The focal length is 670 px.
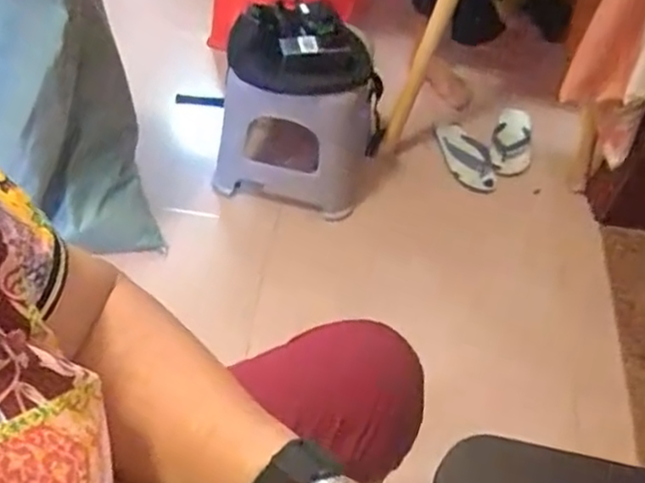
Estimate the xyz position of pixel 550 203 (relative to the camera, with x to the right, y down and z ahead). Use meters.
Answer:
(0.513, -0.086, 1.515)

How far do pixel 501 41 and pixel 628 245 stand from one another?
594mm

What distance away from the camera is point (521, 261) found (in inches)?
55.74

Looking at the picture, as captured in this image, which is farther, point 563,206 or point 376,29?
point 376,29

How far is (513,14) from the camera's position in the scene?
1622mm

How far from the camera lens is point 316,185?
140.3cm

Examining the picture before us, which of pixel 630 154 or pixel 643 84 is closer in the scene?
pixel 643 84

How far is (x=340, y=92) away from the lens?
118.3cm

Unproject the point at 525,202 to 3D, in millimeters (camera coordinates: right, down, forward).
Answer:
(461, -89, 1525)

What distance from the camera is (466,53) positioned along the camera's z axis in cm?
176.9

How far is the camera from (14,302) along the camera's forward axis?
0.28 meters

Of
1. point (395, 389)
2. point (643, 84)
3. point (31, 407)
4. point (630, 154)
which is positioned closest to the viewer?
point (31, 407)

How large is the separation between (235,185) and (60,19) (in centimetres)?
59.4

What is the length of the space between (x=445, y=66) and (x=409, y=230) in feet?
1.69

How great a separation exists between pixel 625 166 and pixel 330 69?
2.175 feet

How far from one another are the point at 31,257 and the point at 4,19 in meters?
0.78

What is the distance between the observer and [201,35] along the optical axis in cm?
271.2

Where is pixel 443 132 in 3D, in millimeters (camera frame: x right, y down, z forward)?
(292, -263, 1620)

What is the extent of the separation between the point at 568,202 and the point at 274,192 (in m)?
0.66

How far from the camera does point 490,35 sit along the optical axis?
1696 mm

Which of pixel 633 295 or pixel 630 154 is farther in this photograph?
pixel 633 295

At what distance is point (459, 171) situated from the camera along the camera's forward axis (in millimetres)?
1566

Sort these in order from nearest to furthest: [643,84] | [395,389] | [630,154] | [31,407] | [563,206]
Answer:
1. [31,407]
2. [395,389]
3. [643,84]
4. [630,154]
5. [563,206]
